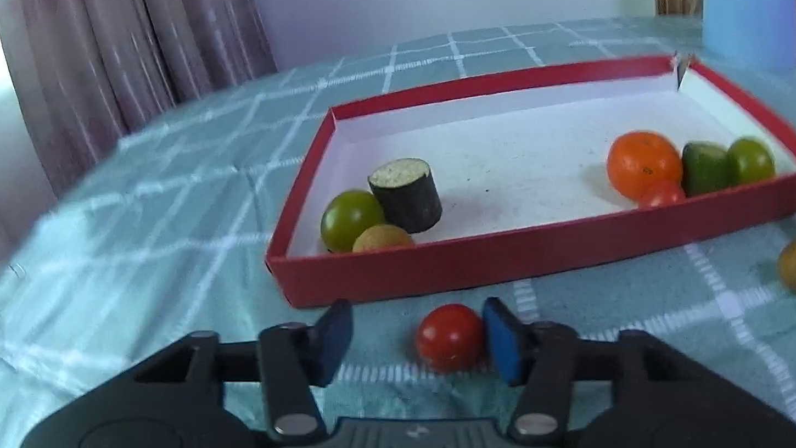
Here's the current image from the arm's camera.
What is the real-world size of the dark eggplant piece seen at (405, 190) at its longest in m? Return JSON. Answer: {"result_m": 0.04}
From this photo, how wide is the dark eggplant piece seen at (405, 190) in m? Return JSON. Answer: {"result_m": 0.03}
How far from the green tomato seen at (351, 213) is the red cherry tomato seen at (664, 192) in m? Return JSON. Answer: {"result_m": 0.15}
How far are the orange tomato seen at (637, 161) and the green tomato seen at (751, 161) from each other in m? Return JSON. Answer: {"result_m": 0.07}
